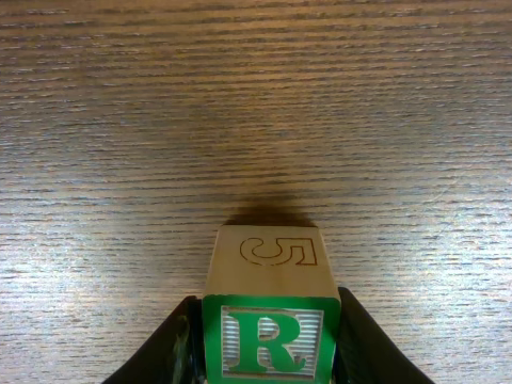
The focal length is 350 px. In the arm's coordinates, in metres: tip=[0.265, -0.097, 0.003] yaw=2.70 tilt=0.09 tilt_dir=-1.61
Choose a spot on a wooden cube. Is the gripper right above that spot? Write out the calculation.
Wooden cube: pixel (272, 298)
Going straight down, the gripper lands at: (253, 315)
Error right in the image ≈ 0.004 m
Error up in the image ≈ 0.019 m
Image right, in the arm's axes = (cos(yaw), sin(yaw)) = (cos(2.70), sin(2.70)) = (-0.904, 0.427)
Image up, in the arm's axes = (-sin(yaw), cos(yaw)) = (-0.427, -0.904)
Move = error right · image right + error up · image up = 0.004 · (-0.904, 0.427) + 0.019 · (-0.427, -0.904) = (-0.012, -0.015) m
Goal = tip + move = (0.265, -0.097) + (-0.012, -0.015) = (0.253, -0.112) m
Length of the move = √((-0.012)² + (-0.015)²) = 0.019 m
Lined up (within 0.02 m)? 0.019 < 0.02, so yes
